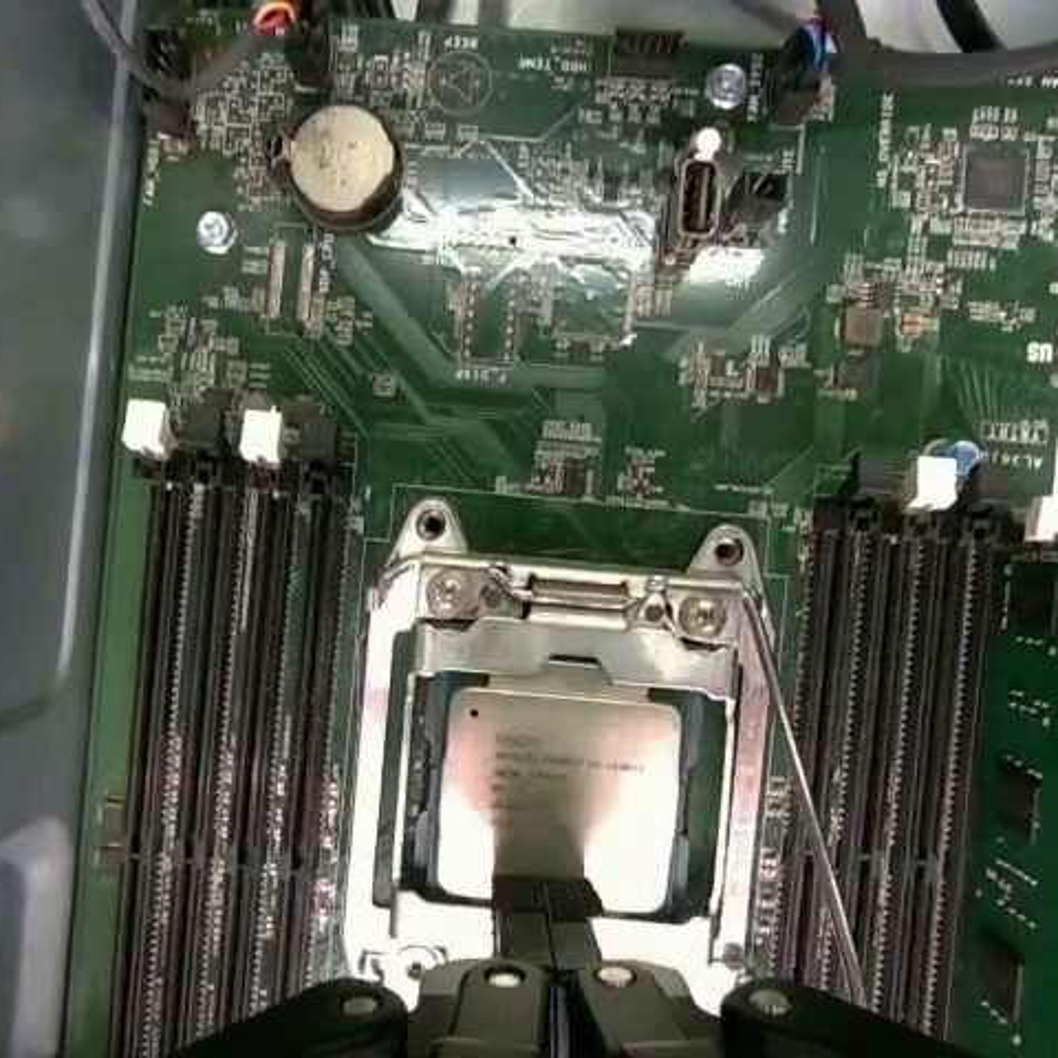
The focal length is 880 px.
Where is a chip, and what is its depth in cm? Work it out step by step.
Location: (995, 175)
Endpoints: (995, 148), (995, 212)
Span in the image = 212 − 148 = 64 px
Actual span ≈ 1.2 cm
Distance = focal length × actual span / span in the image = 880 × 1.2 / 64 = 16.5 cm
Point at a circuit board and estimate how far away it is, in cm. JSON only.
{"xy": [505, 353], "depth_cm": 16.6}
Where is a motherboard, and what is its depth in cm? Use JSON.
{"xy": [578, 380], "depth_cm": 16.5}
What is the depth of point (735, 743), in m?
0.161
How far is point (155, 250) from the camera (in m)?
0.168
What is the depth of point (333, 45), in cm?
16.7
